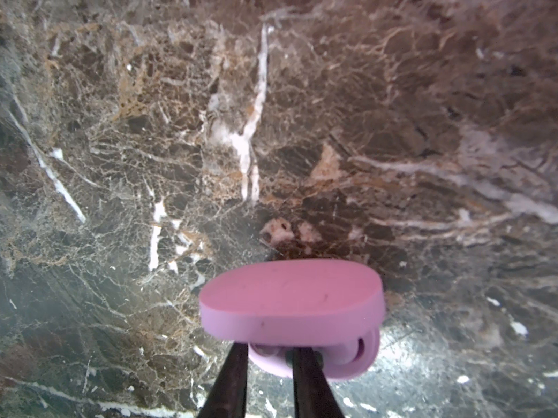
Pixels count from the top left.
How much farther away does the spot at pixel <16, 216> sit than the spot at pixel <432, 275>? 5.8 cm
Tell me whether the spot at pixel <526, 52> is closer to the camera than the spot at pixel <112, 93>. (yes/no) yes
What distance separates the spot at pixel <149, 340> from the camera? 14.0 cm
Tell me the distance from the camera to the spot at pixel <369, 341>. 9.0 cm
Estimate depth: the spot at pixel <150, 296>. 13.5 cm
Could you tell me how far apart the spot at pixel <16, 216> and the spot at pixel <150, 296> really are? 11.9 cm
